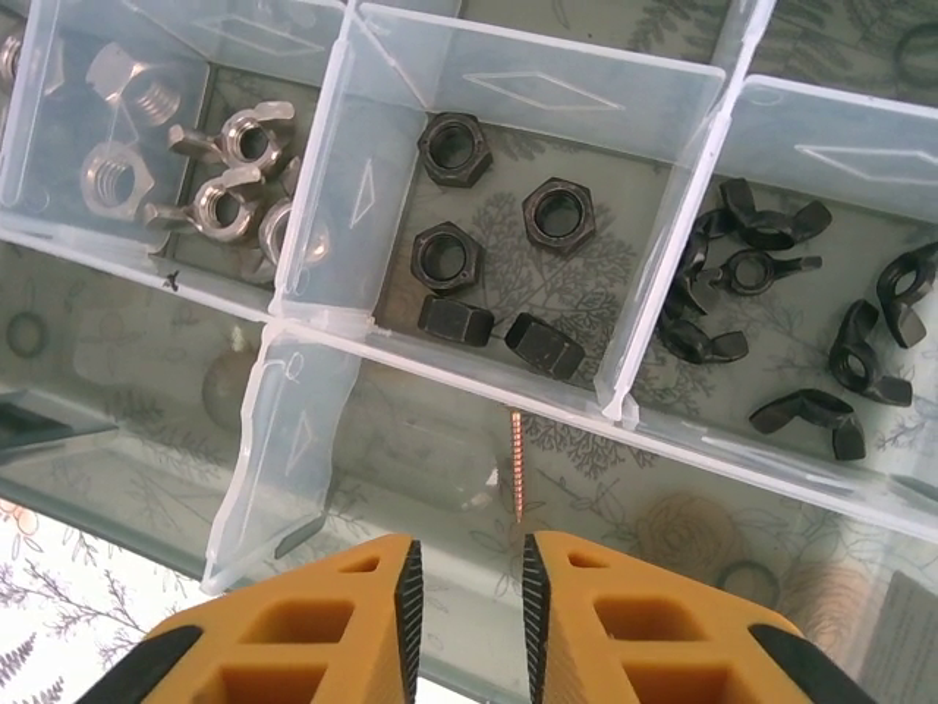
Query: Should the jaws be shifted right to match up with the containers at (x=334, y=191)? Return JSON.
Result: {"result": false}
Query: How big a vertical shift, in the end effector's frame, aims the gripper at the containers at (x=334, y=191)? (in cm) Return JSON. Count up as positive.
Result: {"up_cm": 4.7}
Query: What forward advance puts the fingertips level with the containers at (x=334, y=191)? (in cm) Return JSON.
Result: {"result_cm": 6.0}
